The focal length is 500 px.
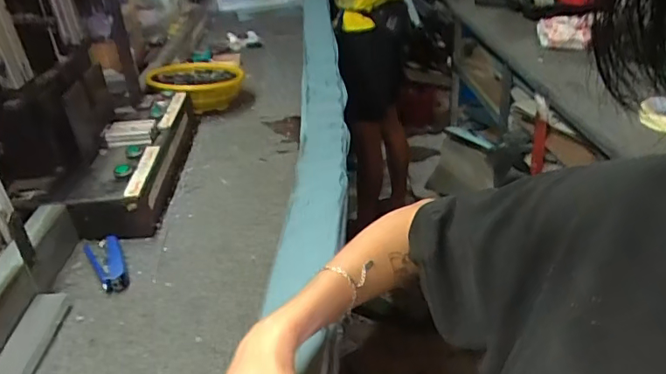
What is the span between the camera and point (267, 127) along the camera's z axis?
1130 mm

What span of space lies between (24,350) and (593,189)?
26.14 inches

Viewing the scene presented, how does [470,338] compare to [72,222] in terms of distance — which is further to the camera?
[72,222]

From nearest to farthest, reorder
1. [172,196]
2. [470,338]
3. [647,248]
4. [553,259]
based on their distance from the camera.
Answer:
[647,248]
[553,259]
[470,338]
[172,196]

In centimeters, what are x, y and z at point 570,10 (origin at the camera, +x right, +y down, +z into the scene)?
(53.1, -39.6, 112.7)

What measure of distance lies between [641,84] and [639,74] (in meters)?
0.016

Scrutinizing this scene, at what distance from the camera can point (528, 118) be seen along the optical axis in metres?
1.264

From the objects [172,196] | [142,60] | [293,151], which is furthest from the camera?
[142,60]

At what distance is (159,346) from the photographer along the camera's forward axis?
629 mm

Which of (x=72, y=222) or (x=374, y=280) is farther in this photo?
(x=72, y=222)

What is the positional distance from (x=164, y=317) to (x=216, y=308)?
0.222 feet

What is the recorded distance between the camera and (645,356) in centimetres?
21.0

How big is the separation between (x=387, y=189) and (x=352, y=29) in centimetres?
84.9

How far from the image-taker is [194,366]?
0.594 m

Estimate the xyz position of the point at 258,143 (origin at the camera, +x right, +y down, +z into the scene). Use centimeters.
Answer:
(-15.9, -9.2, 106.9)

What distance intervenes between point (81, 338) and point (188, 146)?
1.765 ft

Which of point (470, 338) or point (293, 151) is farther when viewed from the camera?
point (293, 151)

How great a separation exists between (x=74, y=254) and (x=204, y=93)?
1.735ft

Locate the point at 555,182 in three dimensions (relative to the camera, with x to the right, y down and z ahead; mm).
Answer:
(139, -3, 315)

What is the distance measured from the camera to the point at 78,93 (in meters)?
0.889

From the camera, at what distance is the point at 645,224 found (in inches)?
9.39

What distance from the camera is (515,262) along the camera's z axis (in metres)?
0.335

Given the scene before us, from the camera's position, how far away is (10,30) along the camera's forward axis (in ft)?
2.321
